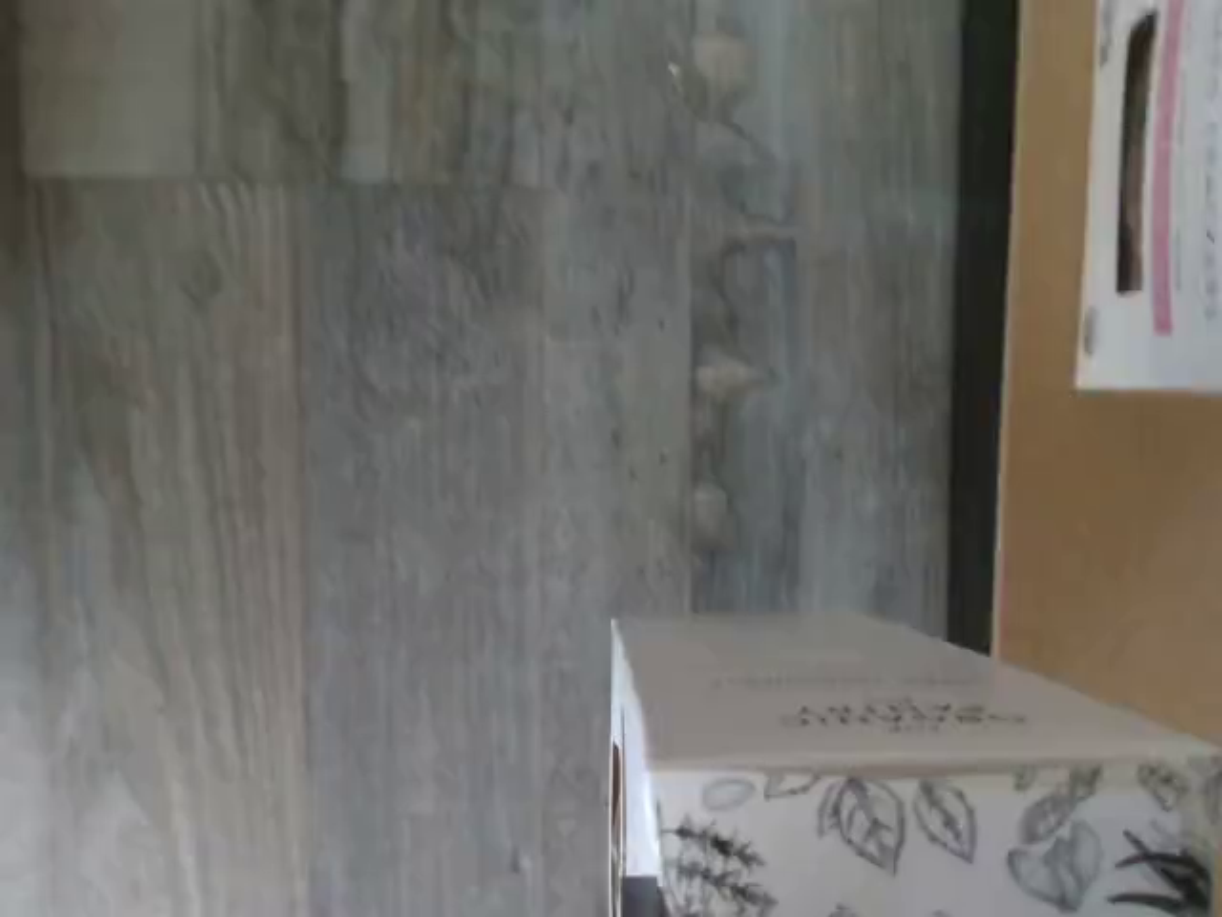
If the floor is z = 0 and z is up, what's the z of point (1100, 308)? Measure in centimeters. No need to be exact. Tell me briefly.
Measured up from the floor, point (1100, 308) is at 9 centimetres.
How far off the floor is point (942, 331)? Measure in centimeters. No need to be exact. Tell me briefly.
Measured up from the floor, point (942, 331) is at 0 centimetres.
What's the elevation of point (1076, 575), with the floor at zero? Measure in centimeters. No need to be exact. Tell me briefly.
Relative to the floor, the height of point (1076, 575) is 7 centimetres.
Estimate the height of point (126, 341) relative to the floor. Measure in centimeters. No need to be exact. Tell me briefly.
Relative to the floor, the height of point (126, 341) is 0 centimetres.
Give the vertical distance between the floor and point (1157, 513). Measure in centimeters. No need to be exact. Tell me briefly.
Point (1157, 513) is 7 centimetres above the floor.
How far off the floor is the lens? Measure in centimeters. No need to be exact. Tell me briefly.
The camera is 42 centimetres above the floor.
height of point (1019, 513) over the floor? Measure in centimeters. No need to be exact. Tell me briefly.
Point (1019, 513) is 7 centimetres above the floor.
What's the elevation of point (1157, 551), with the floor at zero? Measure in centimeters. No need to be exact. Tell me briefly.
Relative to the floor, the height of point (1157, 551) is 7 centimetres.
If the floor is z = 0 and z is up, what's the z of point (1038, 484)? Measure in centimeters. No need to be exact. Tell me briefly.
Measured up from the floor, point (1038, 484) is at 7 centimetres.
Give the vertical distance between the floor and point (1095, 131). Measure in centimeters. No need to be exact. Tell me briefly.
Point (1095, 131) is 8 centimetres above the floor.
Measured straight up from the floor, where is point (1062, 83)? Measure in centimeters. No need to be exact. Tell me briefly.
Point (1062, 83) is 7 centimetres above the floor.
